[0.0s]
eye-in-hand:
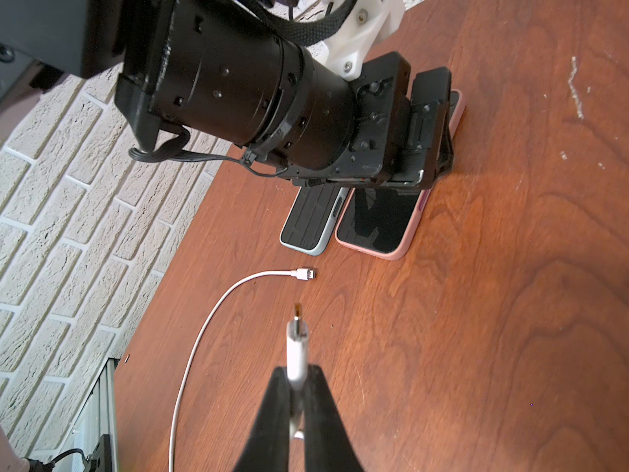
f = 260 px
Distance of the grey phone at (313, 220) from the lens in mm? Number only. 299
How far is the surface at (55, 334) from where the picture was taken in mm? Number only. 531
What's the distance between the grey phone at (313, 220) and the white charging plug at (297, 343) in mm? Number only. 224
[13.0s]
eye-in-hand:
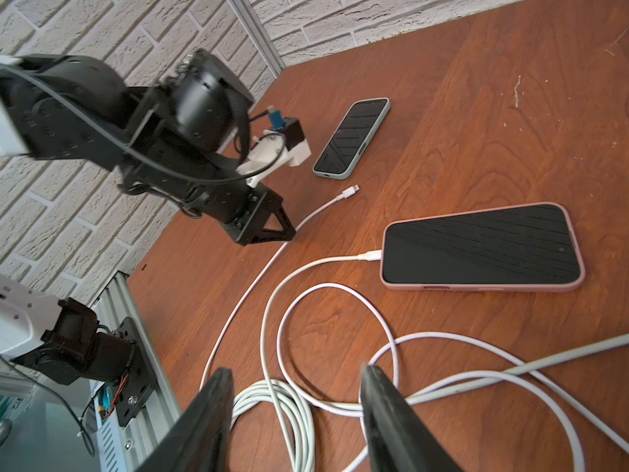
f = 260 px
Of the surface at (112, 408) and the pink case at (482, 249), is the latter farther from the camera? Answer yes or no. no
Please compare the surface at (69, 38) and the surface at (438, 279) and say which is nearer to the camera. surface at (438, 279)
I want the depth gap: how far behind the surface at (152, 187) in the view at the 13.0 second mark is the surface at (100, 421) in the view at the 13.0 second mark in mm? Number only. 151
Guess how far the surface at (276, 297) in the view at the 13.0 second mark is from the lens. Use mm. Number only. 352
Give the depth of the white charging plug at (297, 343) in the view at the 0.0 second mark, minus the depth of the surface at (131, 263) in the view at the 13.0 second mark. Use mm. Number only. -605
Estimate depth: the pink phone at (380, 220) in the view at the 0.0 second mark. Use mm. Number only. 233
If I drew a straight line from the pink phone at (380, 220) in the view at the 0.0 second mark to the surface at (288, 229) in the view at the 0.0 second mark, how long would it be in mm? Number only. 130
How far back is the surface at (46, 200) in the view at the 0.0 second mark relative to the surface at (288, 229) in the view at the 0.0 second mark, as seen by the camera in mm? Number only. 164
